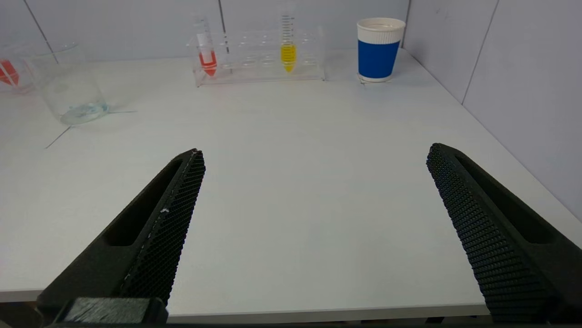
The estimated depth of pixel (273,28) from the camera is 64.9 centimetres.
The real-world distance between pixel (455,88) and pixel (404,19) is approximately 26.6 centimetres.
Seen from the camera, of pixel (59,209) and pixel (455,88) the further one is pixel (455,88).
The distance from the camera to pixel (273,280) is 23.7 centimetres.
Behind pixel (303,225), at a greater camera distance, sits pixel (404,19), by 36.3 centimetres.
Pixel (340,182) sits 32.3 centimetres from the camera.
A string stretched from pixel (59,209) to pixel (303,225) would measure 25.7 centimetres.
